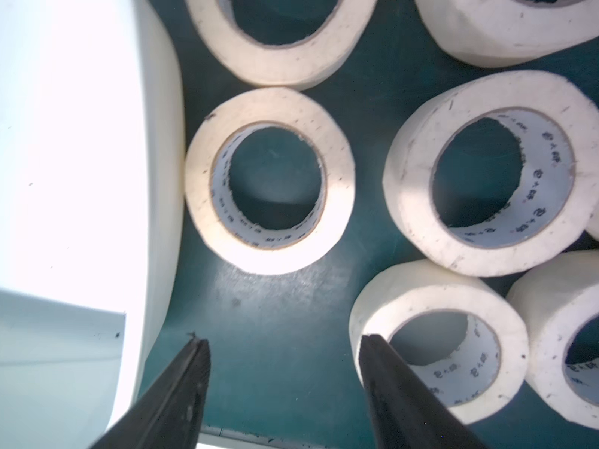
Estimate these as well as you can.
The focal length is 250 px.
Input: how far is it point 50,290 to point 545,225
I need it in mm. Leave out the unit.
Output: 410
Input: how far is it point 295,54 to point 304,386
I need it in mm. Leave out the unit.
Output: 265
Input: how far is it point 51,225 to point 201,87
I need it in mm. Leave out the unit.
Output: 184
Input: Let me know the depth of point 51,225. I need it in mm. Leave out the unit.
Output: 211
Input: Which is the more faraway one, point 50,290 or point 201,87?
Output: point 50,290
